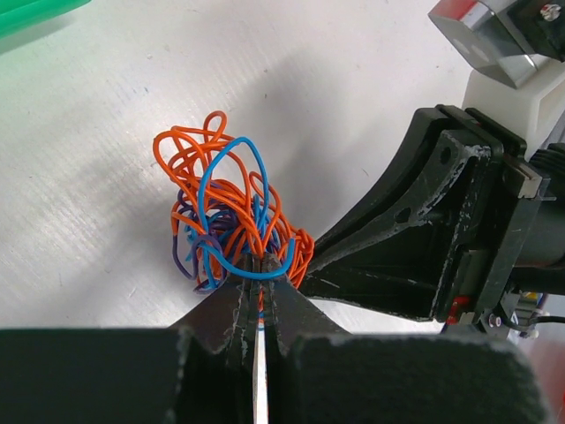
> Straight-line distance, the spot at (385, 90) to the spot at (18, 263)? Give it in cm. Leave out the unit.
28.7
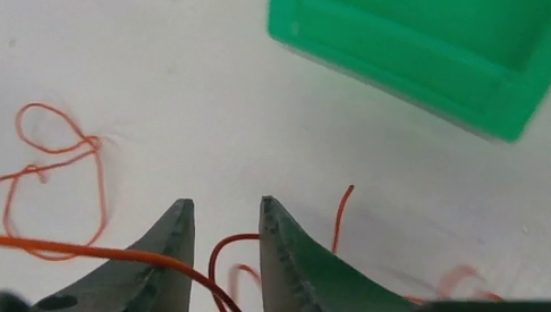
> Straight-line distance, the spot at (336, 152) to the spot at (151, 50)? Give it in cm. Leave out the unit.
13.2
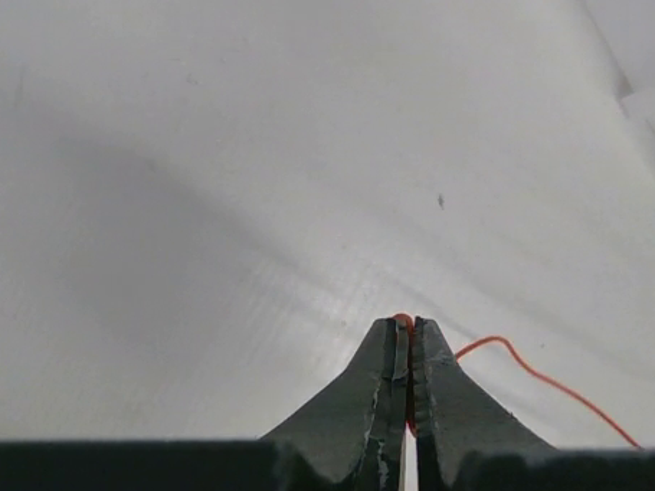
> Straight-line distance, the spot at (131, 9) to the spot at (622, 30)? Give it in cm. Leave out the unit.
22.9
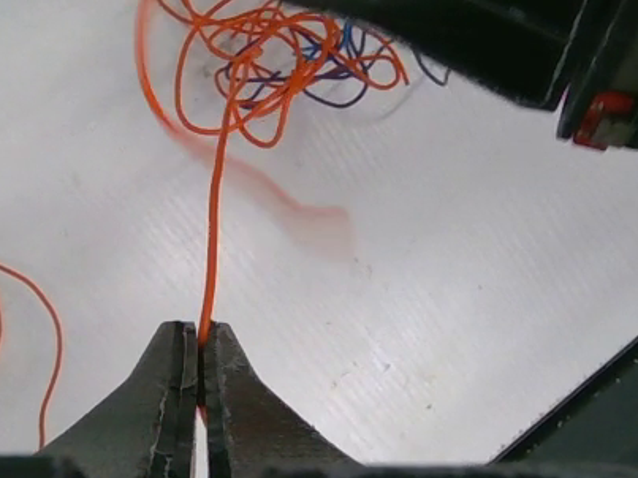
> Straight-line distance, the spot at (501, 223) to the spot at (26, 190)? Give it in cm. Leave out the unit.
22.7
